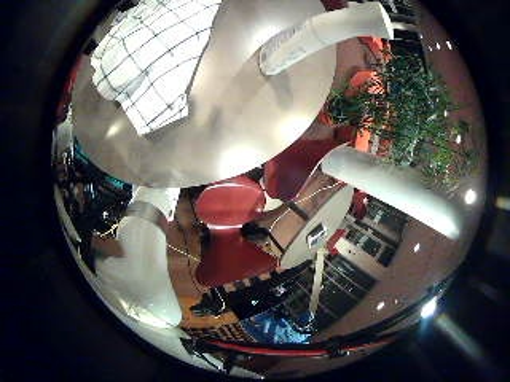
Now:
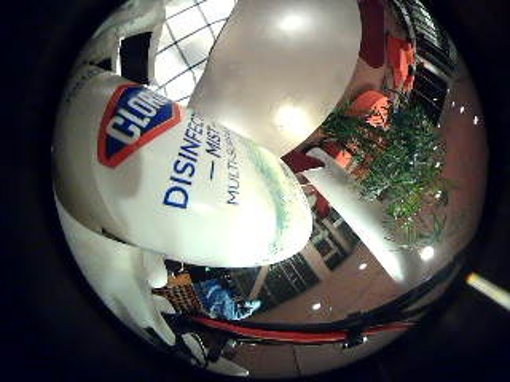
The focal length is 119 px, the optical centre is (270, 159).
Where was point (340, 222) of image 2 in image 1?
[379, 216]
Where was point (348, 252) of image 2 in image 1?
[397, 241]
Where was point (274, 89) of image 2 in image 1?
hidden
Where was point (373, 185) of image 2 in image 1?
[403, 147]
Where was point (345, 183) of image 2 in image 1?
[374, 166]
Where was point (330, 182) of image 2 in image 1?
[359, 170]
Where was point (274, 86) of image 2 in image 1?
hidden
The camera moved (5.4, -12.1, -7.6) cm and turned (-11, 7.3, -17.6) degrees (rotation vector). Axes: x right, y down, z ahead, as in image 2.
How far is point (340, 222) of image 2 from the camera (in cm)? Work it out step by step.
Match in image 1: (379, 216)
Lens distortion: too large to triangulate
Depth ~ 401.5 cm
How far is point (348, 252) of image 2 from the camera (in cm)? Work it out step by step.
Match in image 1: (397, 241)
Lens distortion: too large to triangulate
Depth ~ 319.1 cm
